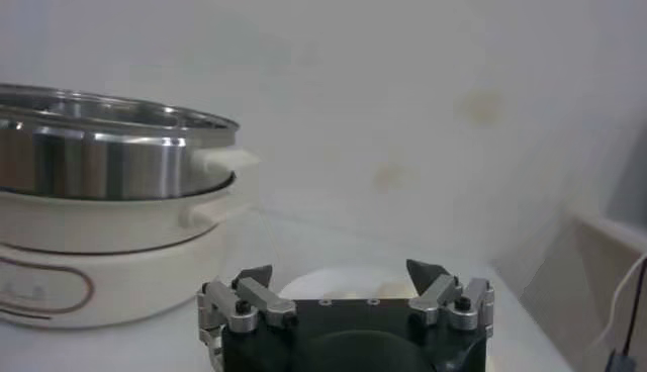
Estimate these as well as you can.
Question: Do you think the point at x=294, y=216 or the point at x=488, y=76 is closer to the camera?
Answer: the point at x=488, y=76

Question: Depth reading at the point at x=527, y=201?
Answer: ~68.5 cm

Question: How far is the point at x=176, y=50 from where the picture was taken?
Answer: ~72.1 cm

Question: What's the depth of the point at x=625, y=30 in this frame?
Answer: ~60.3 cm

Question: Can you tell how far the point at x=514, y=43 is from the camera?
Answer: ~63.0 cm

